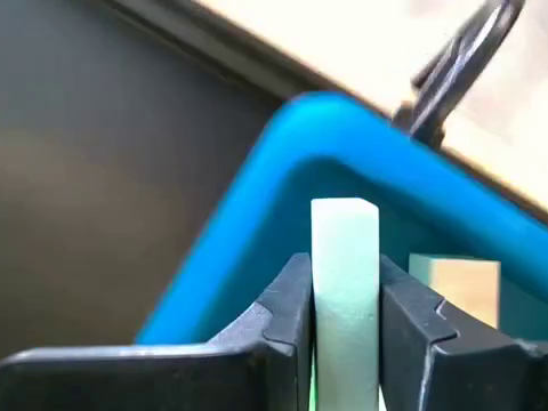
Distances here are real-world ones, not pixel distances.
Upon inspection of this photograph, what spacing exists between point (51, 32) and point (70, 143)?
5.3 centimetres

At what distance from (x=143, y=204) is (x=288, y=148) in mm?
95

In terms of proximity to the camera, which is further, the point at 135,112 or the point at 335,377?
the point at 135,112

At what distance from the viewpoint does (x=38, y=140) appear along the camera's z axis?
0.593ft

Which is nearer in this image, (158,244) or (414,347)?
(414,347)

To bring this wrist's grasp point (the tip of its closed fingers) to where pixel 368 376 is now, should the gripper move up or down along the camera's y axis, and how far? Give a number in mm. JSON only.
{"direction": "down", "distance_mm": 21}

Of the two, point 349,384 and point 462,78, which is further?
point 462,78

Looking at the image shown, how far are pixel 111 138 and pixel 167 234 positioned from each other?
52mm

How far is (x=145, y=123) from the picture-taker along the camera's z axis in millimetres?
180

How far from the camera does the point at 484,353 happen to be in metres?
0.042

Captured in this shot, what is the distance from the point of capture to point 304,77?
0.167 meters

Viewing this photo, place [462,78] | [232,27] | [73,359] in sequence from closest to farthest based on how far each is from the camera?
1. [73,359]
2. [462,78]
3. [232,27]

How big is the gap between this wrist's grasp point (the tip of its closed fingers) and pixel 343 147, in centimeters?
3.6

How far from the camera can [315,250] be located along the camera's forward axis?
0.084 m

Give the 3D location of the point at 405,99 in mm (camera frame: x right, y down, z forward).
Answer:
(62, -49, 168)

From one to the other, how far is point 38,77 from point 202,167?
0.086 m

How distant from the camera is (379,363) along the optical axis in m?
0.083

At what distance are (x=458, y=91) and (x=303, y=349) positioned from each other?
111mm

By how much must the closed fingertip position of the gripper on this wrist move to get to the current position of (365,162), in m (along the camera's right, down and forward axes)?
(0.007, -0.032, 0.004)

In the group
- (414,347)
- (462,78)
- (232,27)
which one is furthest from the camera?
(232,27)

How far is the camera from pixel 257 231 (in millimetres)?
118

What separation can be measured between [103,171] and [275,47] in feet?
0.322

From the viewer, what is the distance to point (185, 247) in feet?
0.584

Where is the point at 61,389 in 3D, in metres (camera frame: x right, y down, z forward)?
(-0.021, 0.018, 0.039)

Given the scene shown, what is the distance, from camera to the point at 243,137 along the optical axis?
7.05 inches

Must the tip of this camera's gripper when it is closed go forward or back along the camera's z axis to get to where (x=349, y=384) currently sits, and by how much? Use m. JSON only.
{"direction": "back", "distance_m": 0.024}

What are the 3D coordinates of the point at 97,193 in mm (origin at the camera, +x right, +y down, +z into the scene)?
(-81, -6, 180)
